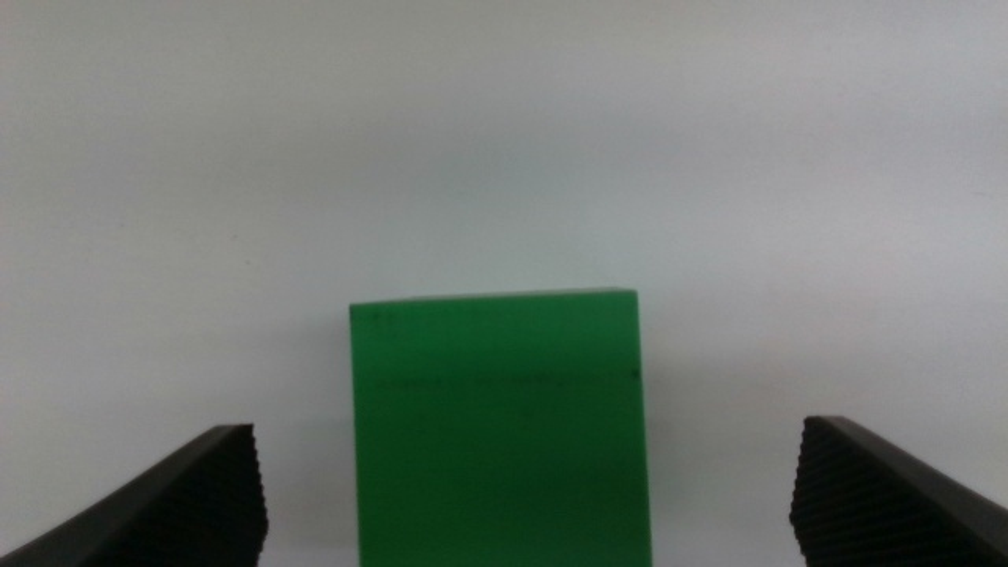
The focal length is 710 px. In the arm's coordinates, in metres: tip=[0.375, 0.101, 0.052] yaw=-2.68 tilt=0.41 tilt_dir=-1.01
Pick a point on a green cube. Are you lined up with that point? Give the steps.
Green cube: pixel (496, 424)
Spot straight below the gripper: (537, 479)
Error right in the picture ≈ -0.006 m
Error up in the picture ≈ 0.010 m
Picture right, in the arm's axes = (cos(yaw), sin(yaw)) = (cos(-2.68), sin(-2.68)) = (-0.895, -0.445)
Picture up, in the arm's axes = (-sin(yaw), cos(yaw)) = (0.445, -0.895)
Move = error right × picture right + error up × picture up = -0.006 × (-0.895, -0.445) + 0.010 × (0.445, -0.895) = (0.010, -0.006) m
Target = tip + move = (0.375, 0.101) + (0.010, -0.006) = (0.385, 0.095) m
Length of the move = √(0.010² + (-0.006)²) = 0.012 m
Lined up (within 0.02 m)? 0.012 < 0.02, so yes
